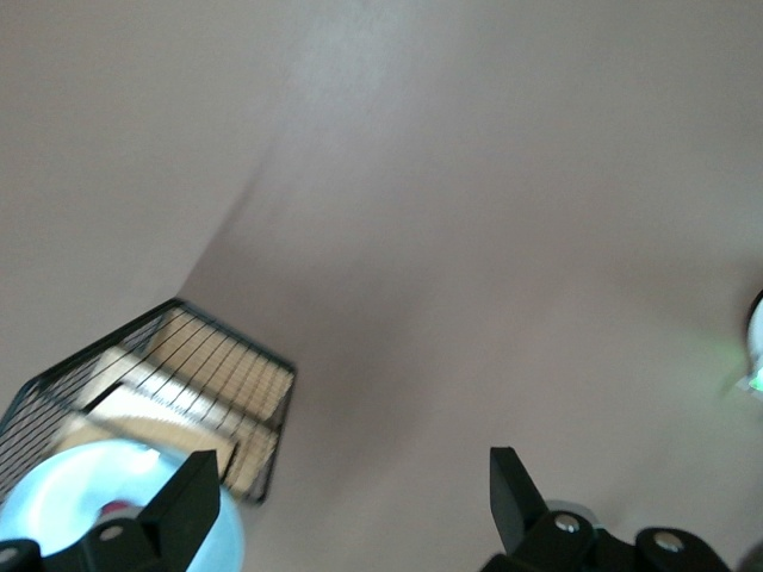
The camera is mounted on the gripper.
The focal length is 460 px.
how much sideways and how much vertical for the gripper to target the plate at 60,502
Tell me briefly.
That's 0.246 m to the left and 0.134 m down.
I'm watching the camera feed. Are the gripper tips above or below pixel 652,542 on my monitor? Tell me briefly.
In the image, the gripper tips are above pixel 652,542.
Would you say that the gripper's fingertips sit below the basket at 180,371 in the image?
Yes.
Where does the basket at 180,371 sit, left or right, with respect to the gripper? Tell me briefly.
Left, no doubt.
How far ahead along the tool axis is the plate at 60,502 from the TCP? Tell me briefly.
About 0.188 m.
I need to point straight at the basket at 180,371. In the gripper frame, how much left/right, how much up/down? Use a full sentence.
It's 0.156 m to the left and 0.034 m down in the gripper's frame.
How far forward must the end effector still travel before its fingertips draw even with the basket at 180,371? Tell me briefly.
About 0.215 m.
